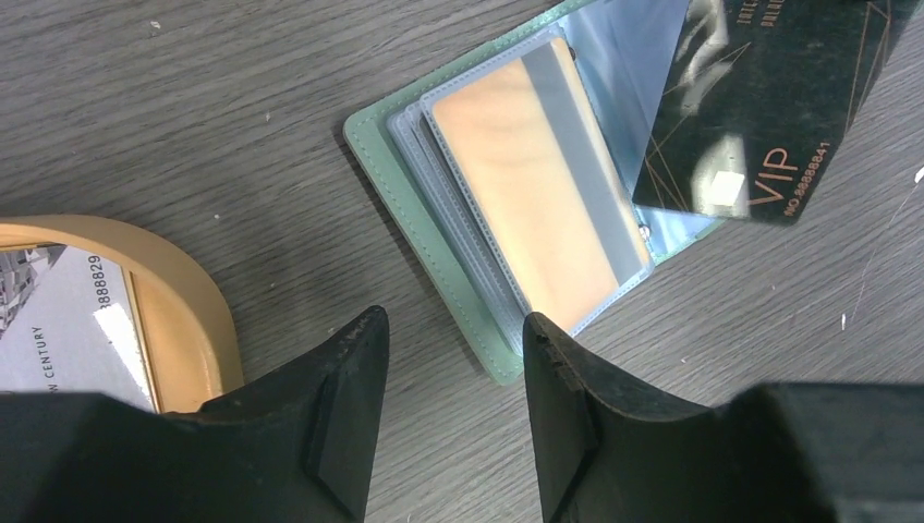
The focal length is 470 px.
Pushed sideways the long way to the frame's border, which border does the yellow dish at (196,316) hit, right or left? Format: JSON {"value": "right"}
Dragging the yellow dish at (196,316) to the right in the image: away from the centre or toward the centre? Format: JSON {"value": "toward the centre"}
